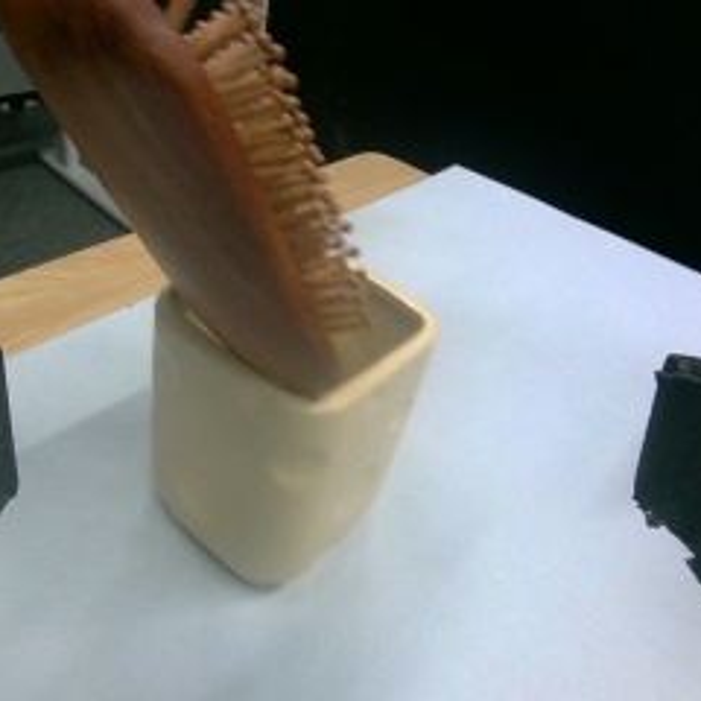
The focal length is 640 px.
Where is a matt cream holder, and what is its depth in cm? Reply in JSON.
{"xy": [281, 439], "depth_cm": 20.3}
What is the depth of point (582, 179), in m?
1.087
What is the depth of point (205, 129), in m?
0.118
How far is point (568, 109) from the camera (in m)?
1.073
